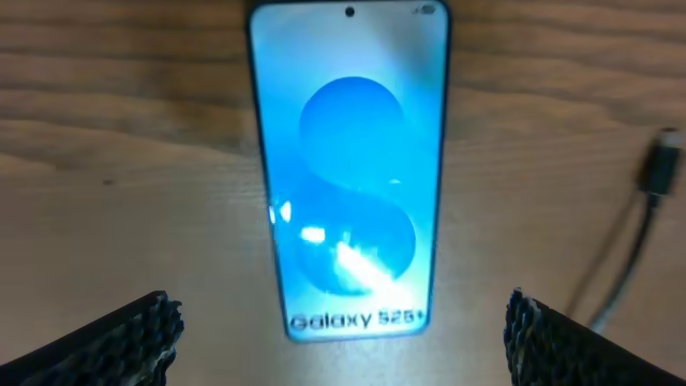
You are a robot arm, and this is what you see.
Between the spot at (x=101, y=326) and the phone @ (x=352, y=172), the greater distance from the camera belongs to the phone @ (x=352, y=172).
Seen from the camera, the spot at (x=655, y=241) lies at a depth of seven inches.
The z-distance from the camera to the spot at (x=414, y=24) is five inches.
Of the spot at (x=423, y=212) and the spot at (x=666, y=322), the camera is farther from the spot at (x=666, y=322).
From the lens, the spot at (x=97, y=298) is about seven inches away.
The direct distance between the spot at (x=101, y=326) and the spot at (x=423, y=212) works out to five inches.
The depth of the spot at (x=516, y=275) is seven inches.
